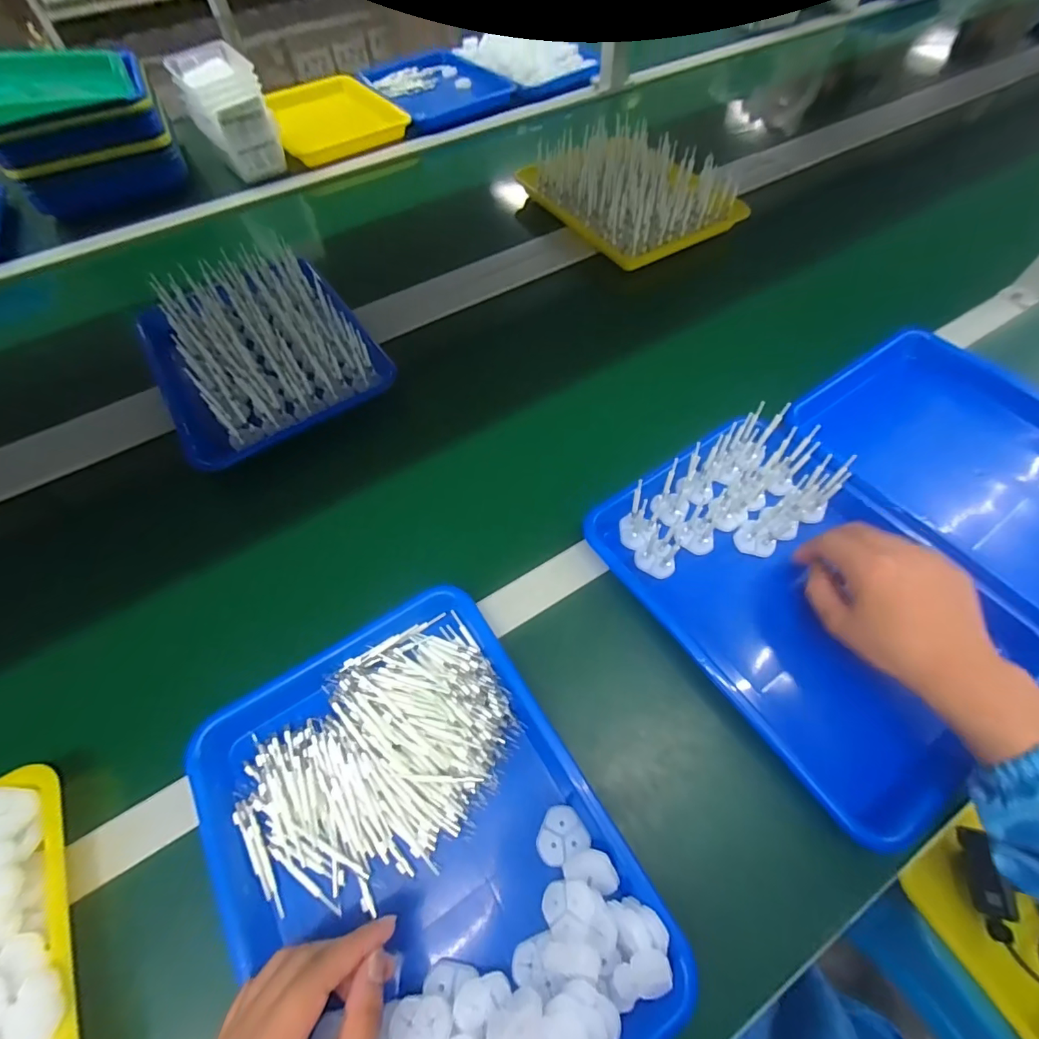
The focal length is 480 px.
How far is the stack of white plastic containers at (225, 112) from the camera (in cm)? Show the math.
Edges: (197, 46), (268, 180)
Actual span ≈ 28.5 cm
Span in the image = √((268 − 197)² + (180 − 46)²) = 152 px
Depth = focal length × actual span / span in the image = 480 × 28.5 / 152 = 90.0 cm
